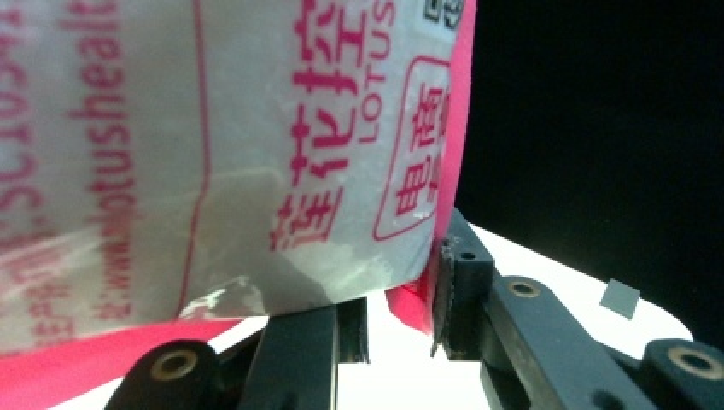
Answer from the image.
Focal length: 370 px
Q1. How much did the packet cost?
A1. I can't tell the packet's price from this photo.

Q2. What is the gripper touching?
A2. The gripper is holding a printed plastic packet by its edge.

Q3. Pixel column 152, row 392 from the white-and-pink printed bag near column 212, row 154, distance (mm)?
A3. 35 mm

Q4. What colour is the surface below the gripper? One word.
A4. White

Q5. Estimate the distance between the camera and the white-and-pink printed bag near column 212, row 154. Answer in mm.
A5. 45 mm

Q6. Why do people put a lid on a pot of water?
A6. To make it boil faster

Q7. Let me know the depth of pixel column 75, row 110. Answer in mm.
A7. 38 mm

